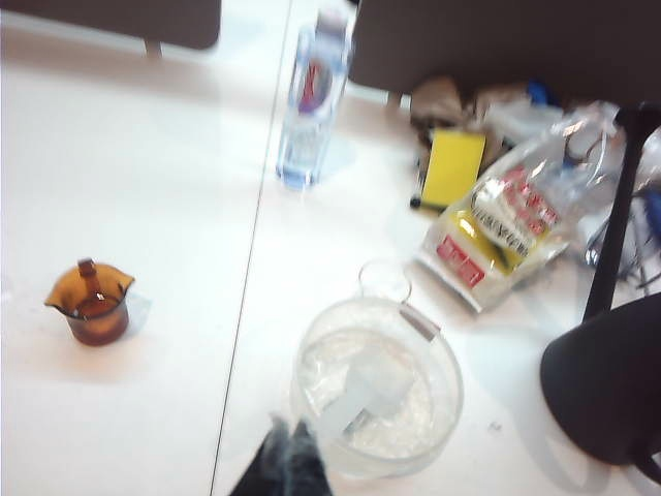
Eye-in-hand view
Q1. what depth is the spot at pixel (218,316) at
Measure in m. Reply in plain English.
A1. 0.489 meters.

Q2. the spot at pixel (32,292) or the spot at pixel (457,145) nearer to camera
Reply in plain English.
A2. That's the spot at pixel (32,292).

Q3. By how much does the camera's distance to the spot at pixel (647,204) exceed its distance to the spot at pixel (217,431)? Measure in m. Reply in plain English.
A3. Close to 0.206 meters.

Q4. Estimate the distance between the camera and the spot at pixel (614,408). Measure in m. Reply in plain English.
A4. About 0.440 meters from the camera.

